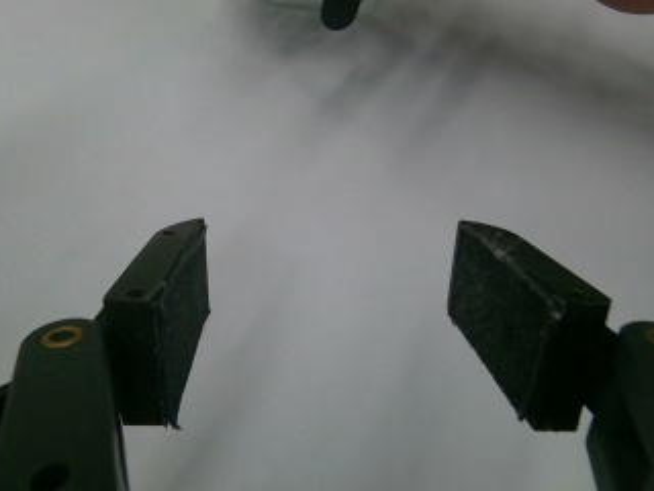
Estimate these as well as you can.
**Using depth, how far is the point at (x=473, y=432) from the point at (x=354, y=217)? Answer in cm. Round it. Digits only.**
10

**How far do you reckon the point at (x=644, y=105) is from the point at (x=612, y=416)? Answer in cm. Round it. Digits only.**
31

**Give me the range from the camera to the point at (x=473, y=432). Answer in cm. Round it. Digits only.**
17

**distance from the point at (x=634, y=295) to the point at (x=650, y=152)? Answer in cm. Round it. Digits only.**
11

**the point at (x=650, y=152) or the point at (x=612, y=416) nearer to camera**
point at (x=612, y=416)

